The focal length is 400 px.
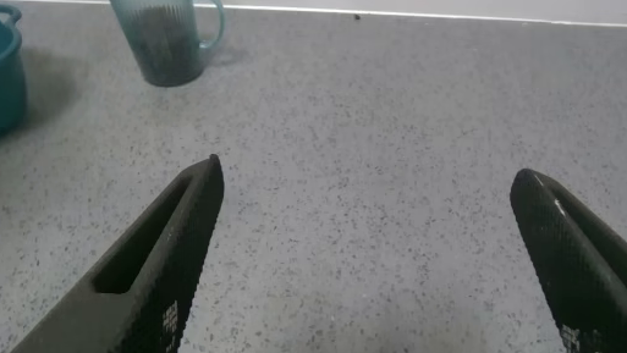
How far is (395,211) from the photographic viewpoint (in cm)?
34.1

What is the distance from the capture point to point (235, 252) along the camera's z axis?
0.312 meters

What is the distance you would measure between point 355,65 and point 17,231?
395mm

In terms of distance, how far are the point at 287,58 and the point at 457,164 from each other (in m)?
0.268

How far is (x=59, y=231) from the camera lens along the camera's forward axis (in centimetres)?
32.8

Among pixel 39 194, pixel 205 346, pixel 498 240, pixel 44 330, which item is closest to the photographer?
pixel 44 330

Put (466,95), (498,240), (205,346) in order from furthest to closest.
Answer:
(466,95) → (498,240) → (205,346)

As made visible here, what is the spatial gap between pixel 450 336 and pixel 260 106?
0.306m

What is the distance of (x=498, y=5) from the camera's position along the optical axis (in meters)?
0.606

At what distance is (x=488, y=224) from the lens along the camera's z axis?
330 mm

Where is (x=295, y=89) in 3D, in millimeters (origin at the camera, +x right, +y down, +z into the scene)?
(-21, -102, 476)

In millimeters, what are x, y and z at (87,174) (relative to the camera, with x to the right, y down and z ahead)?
(-208, -2, 375)

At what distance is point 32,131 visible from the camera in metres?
0.421

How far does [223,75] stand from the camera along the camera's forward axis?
19.60 inches

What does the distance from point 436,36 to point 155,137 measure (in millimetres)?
413

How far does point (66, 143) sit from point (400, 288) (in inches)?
13.83

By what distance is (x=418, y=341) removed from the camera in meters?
0.260

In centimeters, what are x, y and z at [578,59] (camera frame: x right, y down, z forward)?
(36.6, -16.2, 53.3)

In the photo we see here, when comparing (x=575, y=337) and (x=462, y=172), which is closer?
(x=575, y=337)

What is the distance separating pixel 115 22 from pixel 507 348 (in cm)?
64.2

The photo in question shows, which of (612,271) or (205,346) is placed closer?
(612,271)

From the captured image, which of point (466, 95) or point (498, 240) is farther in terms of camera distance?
point (466, 95)

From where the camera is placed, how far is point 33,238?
32.3cm
